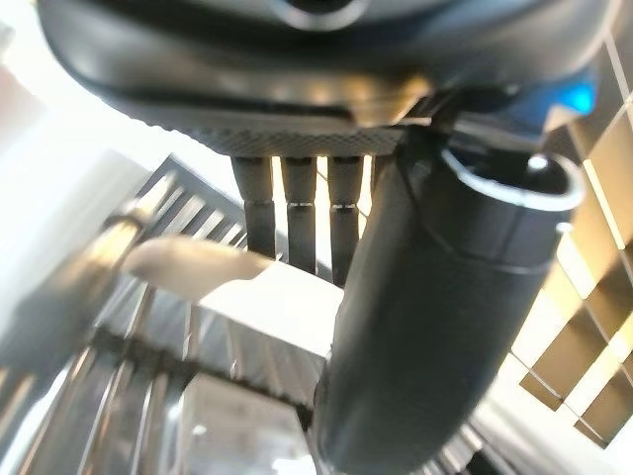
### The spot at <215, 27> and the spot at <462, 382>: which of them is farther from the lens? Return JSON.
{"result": "spot at <462, 382>"}

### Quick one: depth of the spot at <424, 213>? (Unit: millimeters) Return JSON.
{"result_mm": 52}

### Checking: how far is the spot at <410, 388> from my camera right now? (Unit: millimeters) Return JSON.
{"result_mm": 66}

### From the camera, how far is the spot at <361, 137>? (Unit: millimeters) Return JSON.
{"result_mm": 66}

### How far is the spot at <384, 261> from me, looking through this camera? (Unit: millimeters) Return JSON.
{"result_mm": 60}

